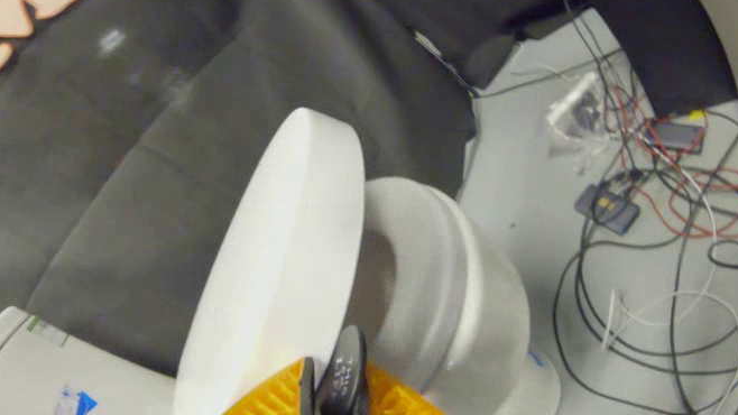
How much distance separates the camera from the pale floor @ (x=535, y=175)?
59.4 centimetres.

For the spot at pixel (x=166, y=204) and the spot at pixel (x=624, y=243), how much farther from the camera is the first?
19.0 centimetres.

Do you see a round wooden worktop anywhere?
No.

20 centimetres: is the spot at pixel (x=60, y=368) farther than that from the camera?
Yes.

